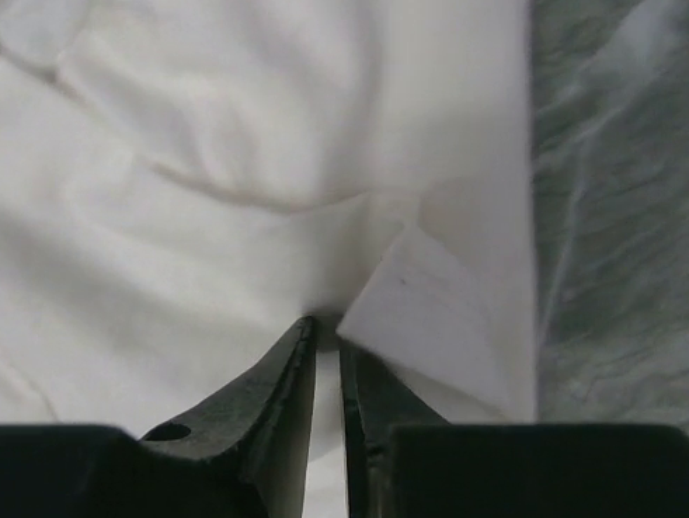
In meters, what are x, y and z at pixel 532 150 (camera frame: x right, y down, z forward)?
(0.045, -0.026, 0.131)

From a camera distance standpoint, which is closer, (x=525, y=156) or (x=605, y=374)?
(x=525, y=156)

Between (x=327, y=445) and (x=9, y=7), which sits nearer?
(x=9, y=7)

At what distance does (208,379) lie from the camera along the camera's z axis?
0.552 ft

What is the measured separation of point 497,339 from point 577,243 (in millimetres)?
35

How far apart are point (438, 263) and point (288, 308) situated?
44 mm

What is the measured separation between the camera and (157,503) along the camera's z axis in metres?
0.046

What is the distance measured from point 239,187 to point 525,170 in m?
0.072

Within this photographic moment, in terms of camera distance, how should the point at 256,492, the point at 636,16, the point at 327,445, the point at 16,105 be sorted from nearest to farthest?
the point at 256,492 < the point at 636,16 < the point at 16,105 < the point at 327,445

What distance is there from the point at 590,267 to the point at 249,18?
4.08 inches

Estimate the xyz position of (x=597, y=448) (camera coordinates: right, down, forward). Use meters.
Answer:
(0.015, 0.011, 0.033)

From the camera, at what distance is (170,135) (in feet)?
0.460

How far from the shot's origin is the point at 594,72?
0.401 feet

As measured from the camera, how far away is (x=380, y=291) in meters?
0.152

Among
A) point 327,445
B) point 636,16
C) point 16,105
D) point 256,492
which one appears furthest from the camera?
point 327,445

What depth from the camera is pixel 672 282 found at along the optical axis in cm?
14.0

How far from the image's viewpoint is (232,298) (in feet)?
0.515

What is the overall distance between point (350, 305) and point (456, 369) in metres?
0.037

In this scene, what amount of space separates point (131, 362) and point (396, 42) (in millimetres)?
119

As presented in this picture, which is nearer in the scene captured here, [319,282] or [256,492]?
[256,492]

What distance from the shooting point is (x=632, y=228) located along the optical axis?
0.444 ft

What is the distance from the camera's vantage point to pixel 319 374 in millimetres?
162

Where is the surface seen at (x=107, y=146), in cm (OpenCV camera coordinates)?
(-6.2, -2.9, 14.4)
